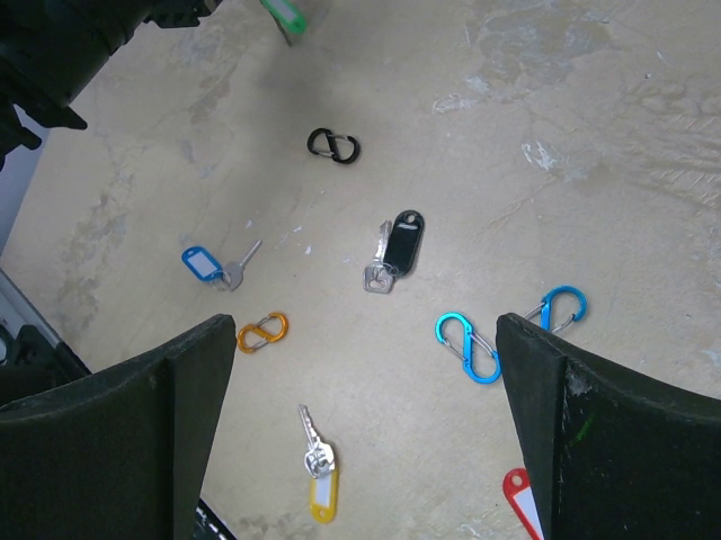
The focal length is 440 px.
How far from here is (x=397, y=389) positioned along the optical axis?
11.90 inches

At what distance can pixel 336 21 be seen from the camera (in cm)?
37.6

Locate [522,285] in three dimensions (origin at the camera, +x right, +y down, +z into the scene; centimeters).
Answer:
(9.5, 0.6, 27.2)

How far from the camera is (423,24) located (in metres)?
0.334

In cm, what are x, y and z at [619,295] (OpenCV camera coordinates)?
(14.1, 1.1, 24.7)

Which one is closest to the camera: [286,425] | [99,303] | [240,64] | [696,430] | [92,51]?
[696,430]

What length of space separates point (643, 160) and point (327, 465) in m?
0.283

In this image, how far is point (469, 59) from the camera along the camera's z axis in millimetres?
312

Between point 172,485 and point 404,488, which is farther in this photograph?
point 404,488

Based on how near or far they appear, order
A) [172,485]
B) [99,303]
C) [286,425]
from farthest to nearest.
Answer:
[99,303] → [286,425] → [172,485]

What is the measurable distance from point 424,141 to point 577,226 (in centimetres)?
12.2

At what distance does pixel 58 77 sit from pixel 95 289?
11.59 inches

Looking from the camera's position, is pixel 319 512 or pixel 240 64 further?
pixel 240 64

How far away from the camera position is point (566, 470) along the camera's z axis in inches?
3.87

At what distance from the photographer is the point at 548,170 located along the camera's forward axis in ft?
0.902

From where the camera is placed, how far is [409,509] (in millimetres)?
286

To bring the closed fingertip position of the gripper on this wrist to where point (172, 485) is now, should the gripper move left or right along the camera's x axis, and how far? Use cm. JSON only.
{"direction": "left", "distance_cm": 4.5}

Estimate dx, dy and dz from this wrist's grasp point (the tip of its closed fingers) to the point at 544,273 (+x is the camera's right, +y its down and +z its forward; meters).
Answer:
(0.108, -0.017, 0.118)

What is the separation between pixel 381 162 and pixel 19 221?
0.556 meters

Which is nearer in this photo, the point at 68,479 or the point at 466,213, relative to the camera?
the point at 68,479

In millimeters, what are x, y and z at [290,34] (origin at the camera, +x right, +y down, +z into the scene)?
(-71, -221, 400)

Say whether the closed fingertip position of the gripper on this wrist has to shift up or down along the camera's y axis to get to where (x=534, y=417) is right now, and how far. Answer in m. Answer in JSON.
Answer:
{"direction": "down", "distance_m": 0.022}

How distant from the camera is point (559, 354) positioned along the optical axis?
104 millimetres

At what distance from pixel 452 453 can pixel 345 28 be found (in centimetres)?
34.2

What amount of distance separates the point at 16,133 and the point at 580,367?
0.318 meters

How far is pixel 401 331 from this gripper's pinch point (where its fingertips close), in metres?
0.160

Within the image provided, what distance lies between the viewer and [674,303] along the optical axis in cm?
23.4
